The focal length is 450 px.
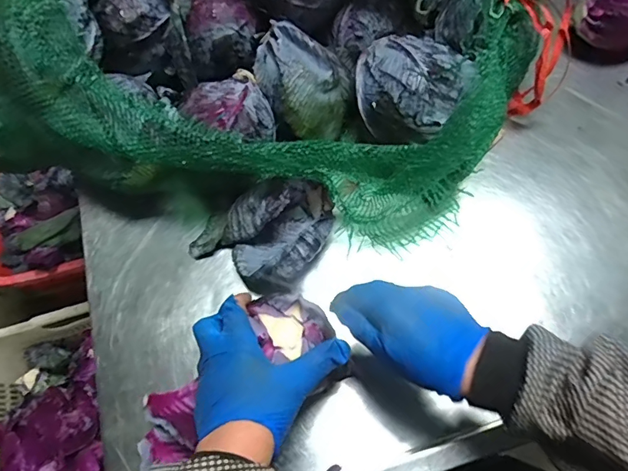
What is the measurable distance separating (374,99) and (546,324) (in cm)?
31.9

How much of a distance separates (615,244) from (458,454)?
30.6cm

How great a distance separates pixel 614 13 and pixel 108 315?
714 millimetres

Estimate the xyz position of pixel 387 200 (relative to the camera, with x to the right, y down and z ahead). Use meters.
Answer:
(0.079, -0.038, 0.488)

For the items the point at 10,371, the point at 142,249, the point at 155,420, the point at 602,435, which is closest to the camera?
the point at 602,435

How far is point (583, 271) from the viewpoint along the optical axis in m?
0.52

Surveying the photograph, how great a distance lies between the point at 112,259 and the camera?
53.6 cm

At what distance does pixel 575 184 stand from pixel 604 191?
3.3 cm

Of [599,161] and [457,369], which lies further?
[599,161]

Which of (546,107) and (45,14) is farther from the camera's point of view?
(546,107)

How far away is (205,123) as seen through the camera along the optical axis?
472 mm

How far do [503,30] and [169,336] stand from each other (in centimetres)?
50.1

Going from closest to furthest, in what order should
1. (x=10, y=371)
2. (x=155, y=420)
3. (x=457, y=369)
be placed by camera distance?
(x=457, y=369), (x=155, y=420), (x=10, y=371)

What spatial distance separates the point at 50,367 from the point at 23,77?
0.82m

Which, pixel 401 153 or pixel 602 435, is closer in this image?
pixel 602 435

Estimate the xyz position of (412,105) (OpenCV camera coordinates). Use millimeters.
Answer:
(105, -138, 478)

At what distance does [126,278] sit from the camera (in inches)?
20.76

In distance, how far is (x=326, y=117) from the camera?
1.791ft

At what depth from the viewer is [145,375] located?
485mm

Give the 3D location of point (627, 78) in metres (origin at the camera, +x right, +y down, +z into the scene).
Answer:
(0.421, -0.211, 0.605)

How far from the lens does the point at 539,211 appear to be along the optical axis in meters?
0.55

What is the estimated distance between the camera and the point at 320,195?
1.711 feet

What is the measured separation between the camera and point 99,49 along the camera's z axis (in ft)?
1.75
